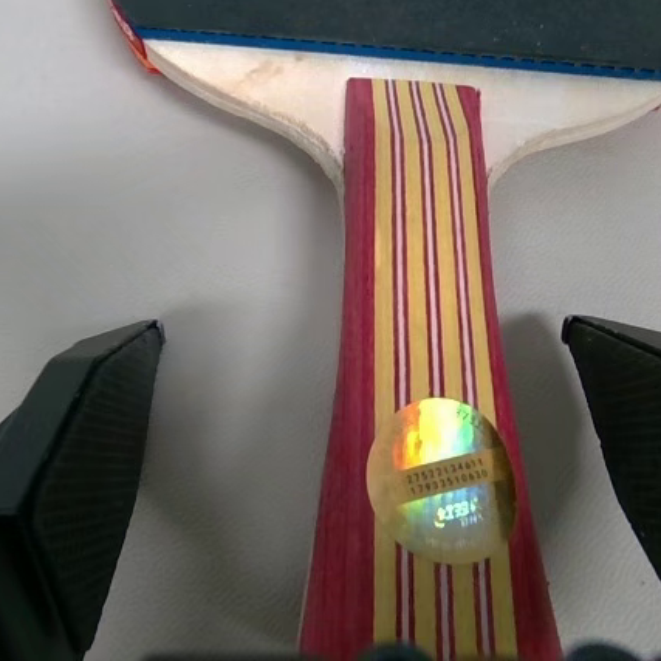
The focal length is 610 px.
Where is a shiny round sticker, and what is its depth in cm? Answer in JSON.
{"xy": [440, 483], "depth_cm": 7.7}
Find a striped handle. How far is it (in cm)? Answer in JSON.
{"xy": [420, 311], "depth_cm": 8.9}
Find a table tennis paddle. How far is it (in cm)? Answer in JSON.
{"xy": [423, 50], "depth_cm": 11.8}
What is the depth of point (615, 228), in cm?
12.7
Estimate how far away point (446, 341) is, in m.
0.087
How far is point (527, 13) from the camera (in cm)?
12.1
